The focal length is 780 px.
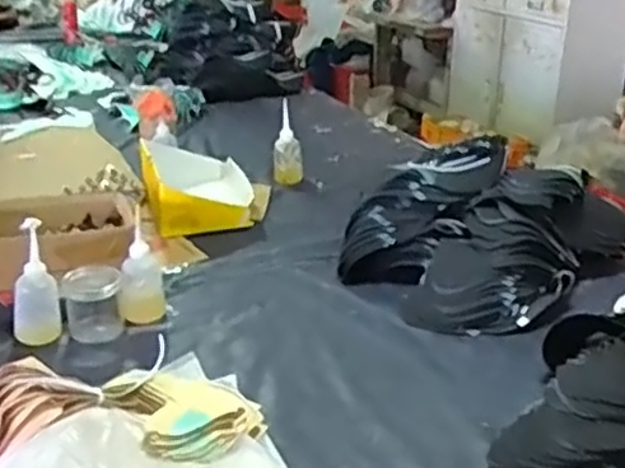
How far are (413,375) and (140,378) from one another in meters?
0.378

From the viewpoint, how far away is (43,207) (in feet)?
4.654

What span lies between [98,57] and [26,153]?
3.562 ft

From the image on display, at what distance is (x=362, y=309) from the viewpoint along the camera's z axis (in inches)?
49.99

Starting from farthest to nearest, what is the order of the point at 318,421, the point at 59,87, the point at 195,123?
the point at 59,87
the point at 195,123
the point at 318,421

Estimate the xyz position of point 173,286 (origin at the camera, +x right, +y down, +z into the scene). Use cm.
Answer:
(-23.0, 8.8, 129.9)

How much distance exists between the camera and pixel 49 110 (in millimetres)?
2252

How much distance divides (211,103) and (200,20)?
29.8 cm

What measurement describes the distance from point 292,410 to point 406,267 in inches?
15.32

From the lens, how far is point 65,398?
0.827m

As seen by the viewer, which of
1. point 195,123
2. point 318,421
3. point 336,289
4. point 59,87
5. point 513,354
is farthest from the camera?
point 59,87

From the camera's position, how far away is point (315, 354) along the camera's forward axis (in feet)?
3.758

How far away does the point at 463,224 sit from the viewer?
1.280 meters

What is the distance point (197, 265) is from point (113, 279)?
198 mm

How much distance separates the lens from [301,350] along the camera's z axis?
3.807 ft

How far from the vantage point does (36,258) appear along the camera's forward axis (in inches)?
43.98

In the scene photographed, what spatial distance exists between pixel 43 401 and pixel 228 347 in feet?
1.215

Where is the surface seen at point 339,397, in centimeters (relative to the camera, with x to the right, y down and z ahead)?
(3.6, 21.9, 104.1)

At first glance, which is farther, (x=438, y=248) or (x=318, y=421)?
(x=438, y=248)

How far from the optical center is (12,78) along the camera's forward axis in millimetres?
2332

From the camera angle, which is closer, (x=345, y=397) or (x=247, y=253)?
(x=345, y=397)

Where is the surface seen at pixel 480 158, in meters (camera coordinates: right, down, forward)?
(0.301, -0.136, 1.390)
